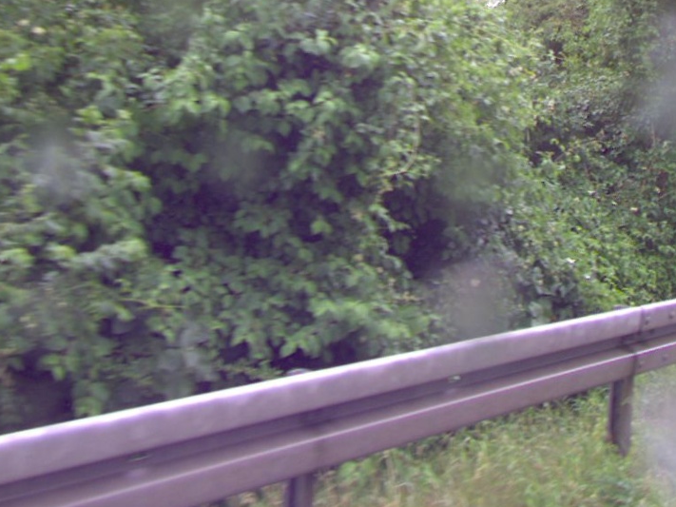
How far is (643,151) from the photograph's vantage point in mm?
8707

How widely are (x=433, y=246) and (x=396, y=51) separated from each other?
69.4 inches

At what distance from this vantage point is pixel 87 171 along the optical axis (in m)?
4.12

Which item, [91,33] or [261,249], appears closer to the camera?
[91,33]

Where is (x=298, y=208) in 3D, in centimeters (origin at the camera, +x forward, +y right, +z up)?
(494, -22, 23)

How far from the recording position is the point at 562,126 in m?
8.64

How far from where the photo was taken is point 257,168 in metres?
5.00

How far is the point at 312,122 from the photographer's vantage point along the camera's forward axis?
14.9 ft

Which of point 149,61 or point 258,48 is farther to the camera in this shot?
point 149,61

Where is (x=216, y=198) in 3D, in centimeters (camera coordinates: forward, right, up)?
(541, -71, 31)

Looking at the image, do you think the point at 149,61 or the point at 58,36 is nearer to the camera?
the point at 58,36

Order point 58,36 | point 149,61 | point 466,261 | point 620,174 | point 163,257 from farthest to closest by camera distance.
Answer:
1. point 620,174
2. point 466,261
3. point 149,61
4. point 163,257
5. point 58,36

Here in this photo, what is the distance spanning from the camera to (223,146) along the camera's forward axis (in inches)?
192

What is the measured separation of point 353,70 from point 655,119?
4.94m

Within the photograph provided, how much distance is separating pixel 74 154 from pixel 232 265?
1282 mm

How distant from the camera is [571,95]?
29.2 feet

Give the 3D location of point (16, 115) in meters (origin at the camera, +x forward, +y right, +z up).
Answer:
(4.02, -1.41, 0.58)

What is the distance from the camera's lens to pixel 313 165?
4.52 meters

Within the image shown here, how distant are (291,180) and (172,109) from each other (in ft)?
2.63

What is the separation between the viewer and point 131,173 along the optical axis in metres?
4.30

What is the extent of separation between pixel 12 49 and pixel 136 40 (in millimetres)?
980

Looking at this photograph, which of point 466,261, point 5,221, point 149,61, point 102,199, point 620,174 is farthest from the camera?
point 620,174

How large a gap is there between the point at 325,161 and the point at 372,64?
55 centimetres
